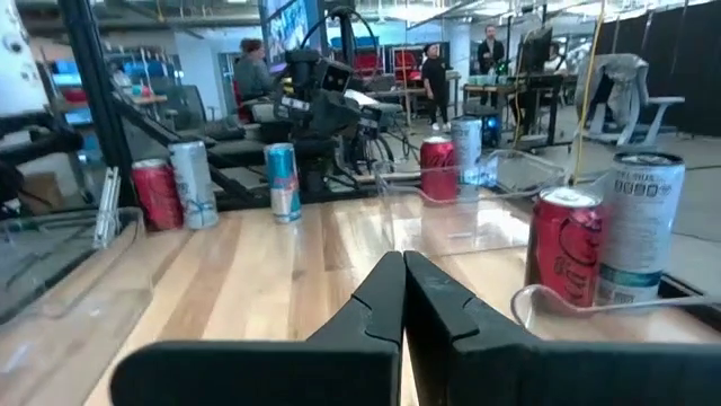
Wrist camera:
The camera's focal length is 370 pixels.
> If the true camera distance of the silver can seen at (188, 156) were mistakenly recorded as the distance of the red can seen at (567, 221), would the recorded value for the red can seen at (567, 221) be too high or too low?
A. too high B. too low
A.
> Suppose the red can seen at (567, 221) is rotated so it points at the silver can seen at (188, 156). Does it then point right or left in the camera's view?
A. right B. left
B.
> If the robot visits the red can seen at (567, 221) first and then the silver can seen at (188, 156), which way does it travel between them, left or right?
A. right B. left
B.
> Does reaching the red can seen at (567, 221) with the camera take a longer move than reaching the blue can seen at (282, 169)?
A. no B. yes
A.
